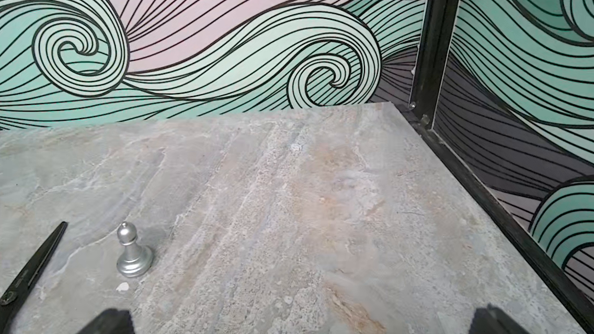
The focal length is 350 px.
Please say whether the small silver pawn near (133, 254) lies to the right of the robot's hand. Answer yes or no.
No
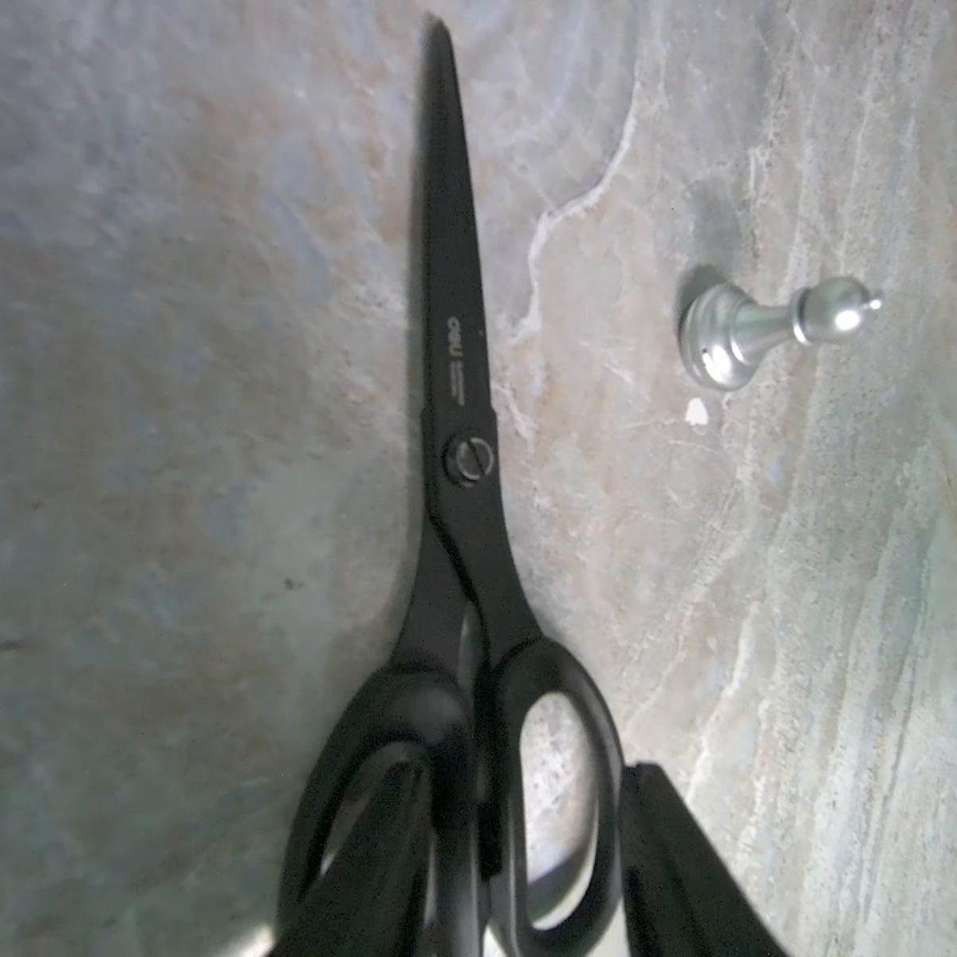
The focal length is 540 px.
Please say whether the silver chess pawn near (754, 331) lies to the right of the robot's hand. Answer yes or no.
Yes
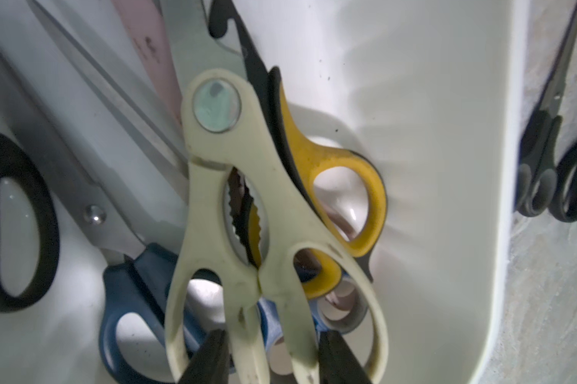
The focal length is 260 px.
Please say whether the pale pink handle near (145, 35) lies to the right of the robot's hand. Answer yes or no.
No
